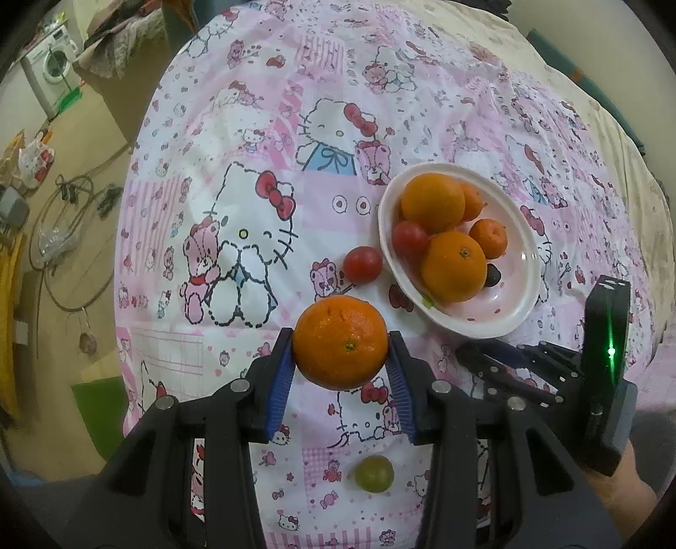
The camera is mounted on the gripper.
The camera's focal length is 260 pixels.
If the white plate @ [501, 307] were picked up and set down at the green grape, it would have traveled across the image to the left.
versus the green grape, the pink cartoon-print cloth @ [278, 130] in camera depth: farther
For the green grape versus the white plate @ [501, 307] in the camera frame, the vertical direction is down.
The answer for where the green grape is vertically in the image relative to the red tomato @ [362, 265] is down.
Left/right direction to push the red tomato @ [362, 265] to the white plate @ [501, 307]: right.
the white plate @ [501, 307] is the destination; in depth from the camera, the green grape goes farther
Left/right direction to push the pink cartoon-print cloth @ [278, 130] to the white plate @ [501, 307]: right.
